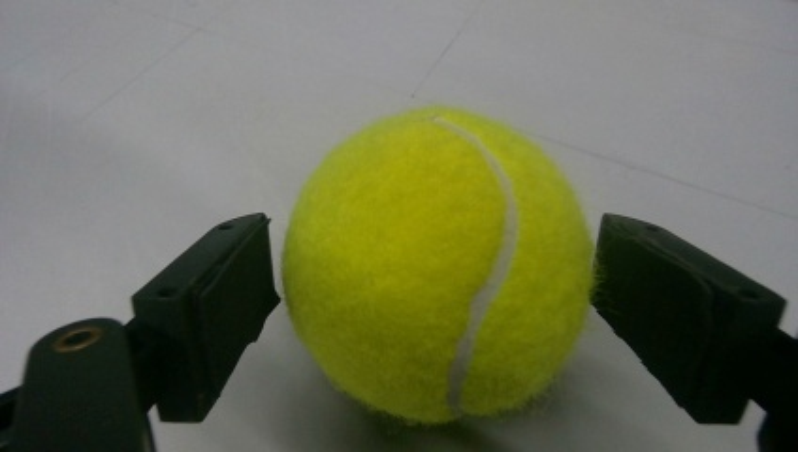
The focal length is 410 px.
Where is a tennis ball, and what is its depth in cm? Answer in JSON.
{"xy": [439, 249], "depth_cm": 6.4}
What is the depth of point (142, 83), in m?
0.18
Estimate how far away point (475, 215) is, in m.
0.07
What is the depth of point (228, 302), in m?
0.07
